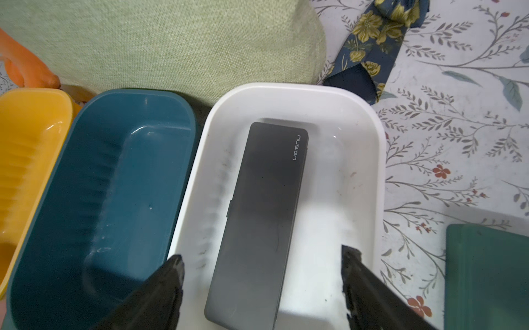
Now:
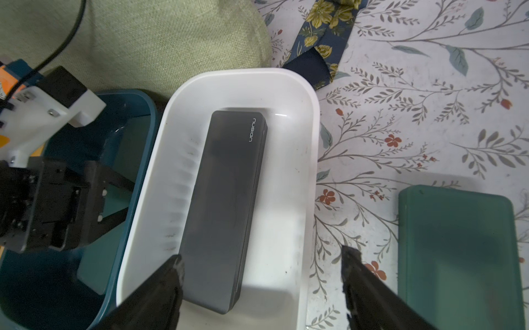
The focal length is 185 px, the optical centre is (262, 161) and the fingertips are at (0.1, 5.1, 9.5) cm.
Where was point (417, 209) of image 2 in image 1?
[475, 250]
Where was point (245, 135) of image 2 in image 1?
[289, 152]
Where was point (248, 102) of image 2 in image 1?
[292, 116]
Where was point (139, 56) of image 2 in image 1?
[187, 60]
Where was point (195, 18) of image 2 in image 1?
[263, 28]
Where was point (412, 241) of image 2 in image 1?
[465, 282]
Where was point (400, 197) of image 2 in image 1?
[448, 232]
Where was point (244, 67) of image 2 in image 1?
[296, 81]
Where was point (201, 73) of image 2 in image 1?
[248, 83]
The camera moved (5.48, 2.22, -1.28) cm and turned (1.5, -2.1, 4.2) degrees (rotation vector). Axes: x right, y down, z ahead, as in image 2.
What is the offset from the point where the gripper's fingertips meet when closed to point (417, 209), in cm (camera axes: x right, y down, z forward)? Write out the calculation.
In image 1: (475, 250)
Lens distortion: small
With the camera's turn undone = (475, 250) rotated by (-1.5, 2.1, -4.2) degrees = (501, 243)
Disparity in x = 501 − 417 = 84 px
Pixels from centre = 501 − 262 = 239 px
Depth = (focal length × move right − pixels from centre × move ahead) / disparity = (185 × 5.48 − 239 × (-1.28)) / 84 = (1013.8 − (-305.92)) / 84 = 1319.72 / 84 = 15.7 cm
Right of the camera ≈ 13.3 cm
Down from the camera ≈ 3.8 cm
From the fingertips = (right, down, depth) − fingertips = (13.3, 3.8, 15.7) − (0.1, 5.1, 9.5) = (13.2, -1.3, 6.2) cm
Between the fingers? no
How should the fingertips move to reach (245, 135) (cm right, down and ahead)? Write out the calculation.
In image 1: (289, 152)
Lens distortion: small
With the camera's turn undone = (289, 152) rotated by (-1.5, 2.1, -4.2) degrees = (295, 155)
Disparity in x = 295 − 245 = 50 px
Pixels from centre = 295 − 262 = 33 px
Depth = (focal length × move right − pixels from centre × move ahead) / disparity = (185 × 5.48 − 33 × (-1.28)) / 50 = (1013.8 − (-42.24)) / 50 = 1056.04 / 50 = 21.1 cm
Right of the camera ≈ -1.8 cm
Down from the camera ≈ -2.8 cm
From the fingertips = (right, down, depth) − fingertips = (-1.8, -2.8, 21.1) − (0.1, 5.1, 9.5) = (-1.9, -7.9, 11.6) cm
Between the fingers? no
